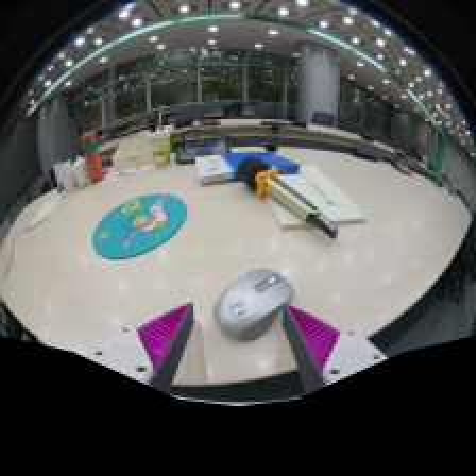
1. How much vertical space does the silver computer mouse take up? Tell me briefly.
It stands 3.2 centimeters high.
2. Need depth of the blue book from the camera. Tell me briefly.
That's 49.2 centimeters.
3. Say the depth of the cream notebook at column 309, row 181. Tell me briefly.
Looks like 46.3 centimeters.
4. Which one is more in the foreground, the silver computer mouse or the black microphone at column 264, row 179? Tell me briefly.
The silver computer mouse is closest.
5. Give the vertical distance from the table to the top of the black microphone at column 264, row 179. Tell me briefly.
It reaches 7.0 centimeters.
